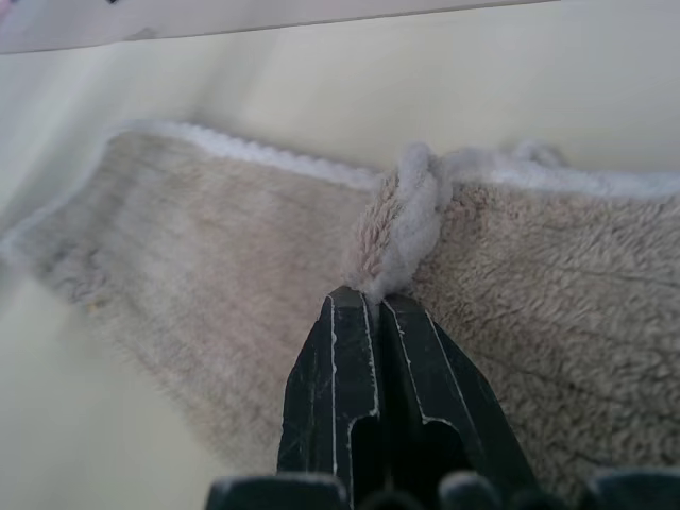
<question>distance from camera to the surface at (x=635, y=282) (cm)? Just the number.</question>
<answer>8.7</answer>
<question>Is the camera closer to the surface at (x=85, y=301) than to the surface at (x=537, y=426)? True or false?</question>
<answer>False.</answer>
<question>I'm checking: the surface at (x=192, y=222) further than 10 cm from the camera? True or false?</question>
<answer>True.</answer>
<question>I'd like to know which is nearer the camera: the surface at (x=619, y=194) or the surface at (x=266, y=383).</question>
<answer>surface at (x=619, y=194)</answer>
